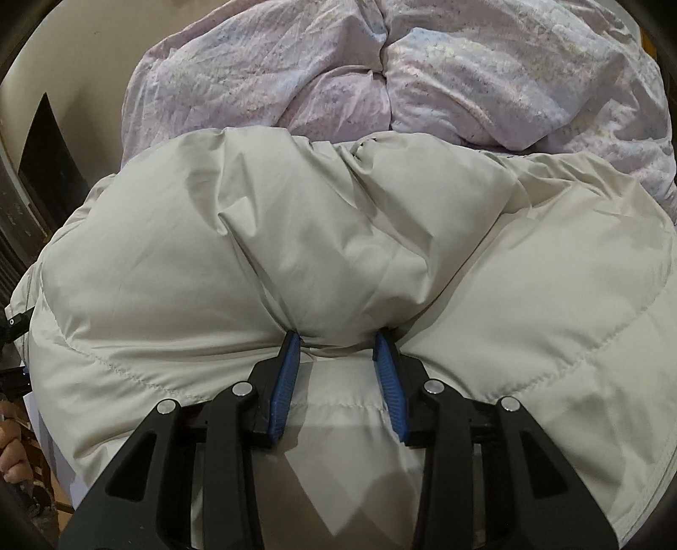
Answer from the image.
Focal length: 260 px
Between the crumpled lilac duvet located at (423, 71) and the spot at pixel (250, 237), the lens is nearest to the spot at pixel (250, 237).
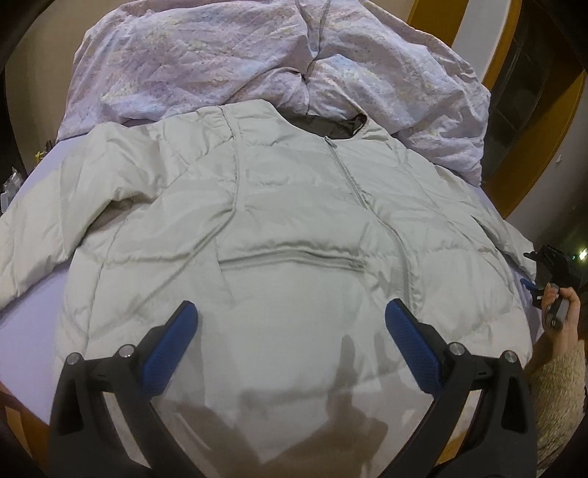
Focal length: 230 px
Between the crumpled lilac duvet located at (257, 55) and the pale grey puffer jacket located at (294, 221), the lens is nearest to the pale grey puffer jacket.
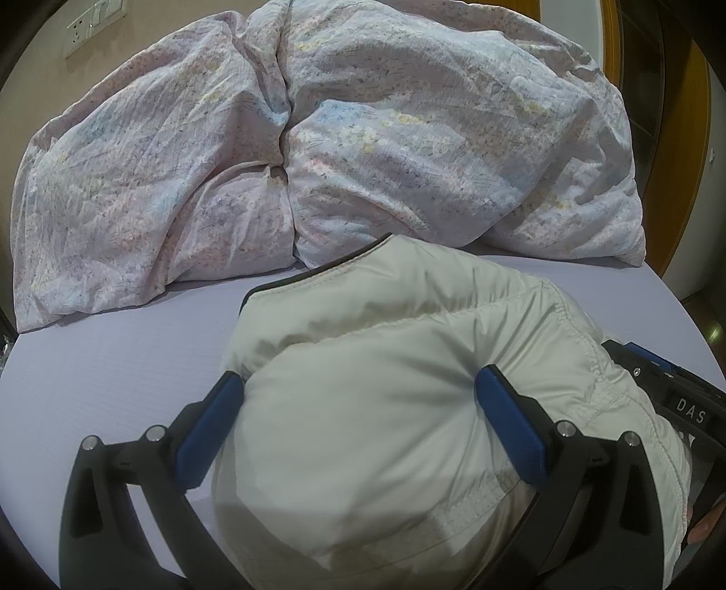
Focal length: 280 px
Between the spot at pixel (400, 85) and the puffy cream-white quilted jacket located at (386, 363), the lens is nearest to the puffy cream-white quilted jacket located at (386, 363).
